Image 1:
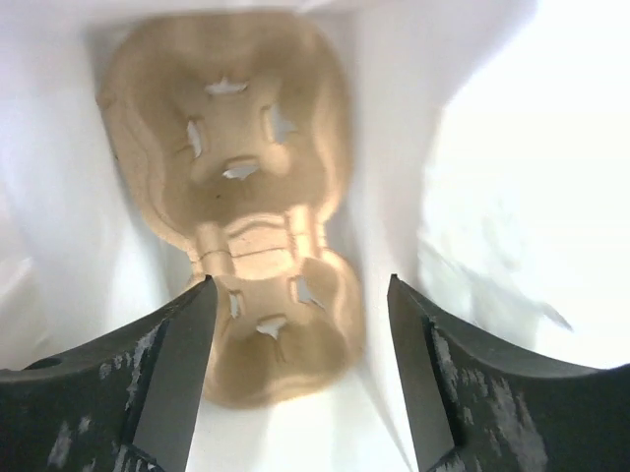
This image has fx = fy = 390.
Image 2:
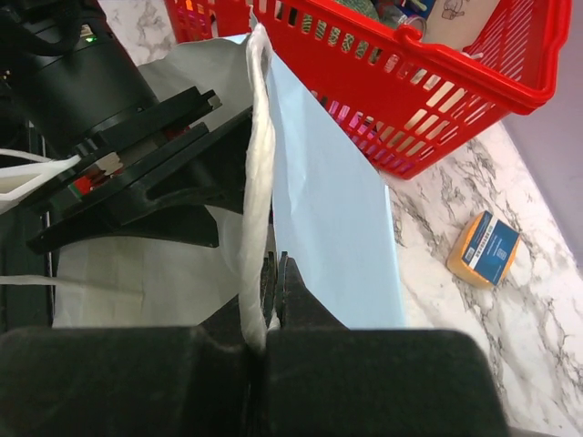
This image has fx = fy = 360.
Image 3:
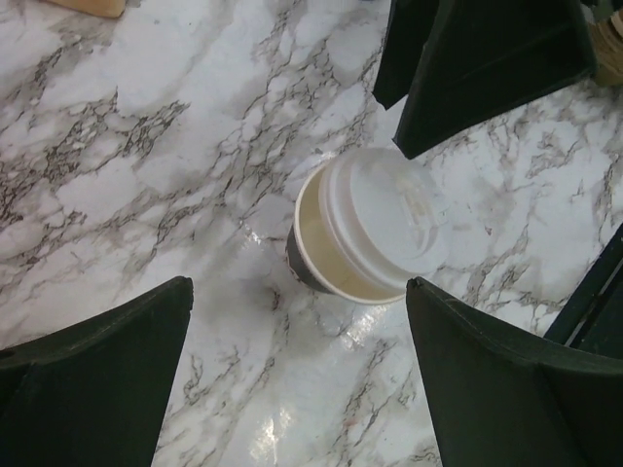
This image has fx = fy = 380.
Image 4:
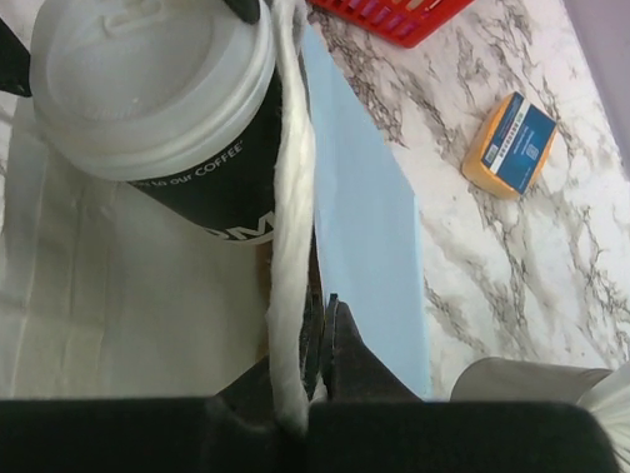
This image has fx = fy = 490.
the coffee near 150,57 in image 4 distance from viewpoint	16 cm
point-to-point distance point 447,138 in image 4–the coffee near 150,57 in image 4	41 cm
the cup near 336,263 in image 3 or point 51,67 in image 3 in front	The cup near 336,263 in image 3
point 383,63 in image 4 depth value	52 cm
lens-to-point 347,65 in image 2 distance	39 cm
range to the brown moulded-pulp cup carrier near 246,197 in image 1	21 cm
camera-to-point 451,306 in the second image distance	50 cm
